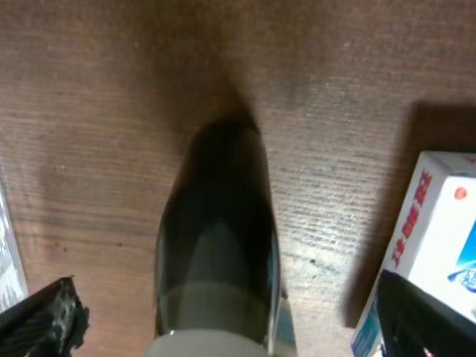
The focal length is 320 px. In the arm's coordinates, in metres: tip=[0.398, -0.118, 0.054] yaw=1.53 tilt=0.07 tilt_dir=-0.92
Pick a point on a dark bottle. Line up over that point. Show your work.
Dark bottle: at (219, 238)
Where the gripper would land: (222, 189)
Offset right in the picture ≈ 0.002 m
Offset up in the picture ≈ 0.023 m, after correcting for the viewing angle (in raw pixels, the point is below the landing spot)
Picture right, in the arm's axes = (cos(yaw), sin(yaw)) = (cos(1.53), sin(1.53)) = (0.041, 0.999)
Picture up, in the arm's axes = (-sin(yaw), cos(yaw)) = (-0.999, 0.041)
Move = offset right × picture right + offset up × picture up = 0.002 × (0.041, 0.999) + 0.023 × (-0.999, 0.041) = (-0.023, 0.003) m
New position = tip + move = (0.398, -0.118) + (-0.023, 0.003) = (0.375, -0.115) m
Distance to move = √((-0.023)² + 0.003²) = 0.023 m
Already lined up (within 0.02 m)? 0.023 ≥ 0.02, so no
